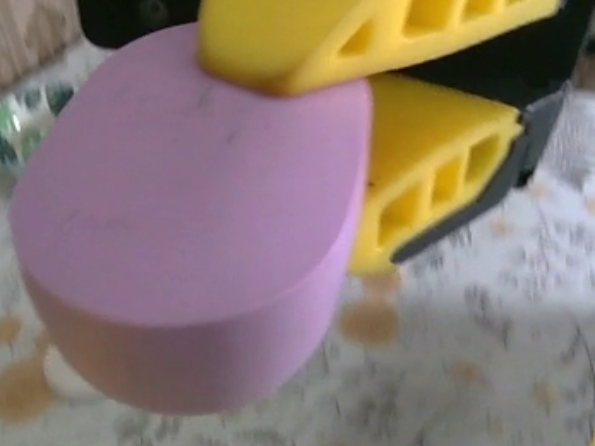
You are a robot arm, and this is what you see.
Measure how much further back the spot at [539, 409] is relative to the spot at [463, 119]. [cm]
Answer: That's about 26cm.
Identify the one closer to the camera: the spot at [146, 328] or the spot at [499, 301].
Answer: That would be the spot at [146, 328].
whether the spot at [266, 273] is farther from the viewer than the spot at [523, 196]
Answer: No
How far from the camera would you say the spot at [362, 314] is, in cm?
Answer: I'd say 44cm.
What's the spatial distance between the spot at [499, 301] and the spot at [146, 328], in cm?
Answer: 41cm or so.
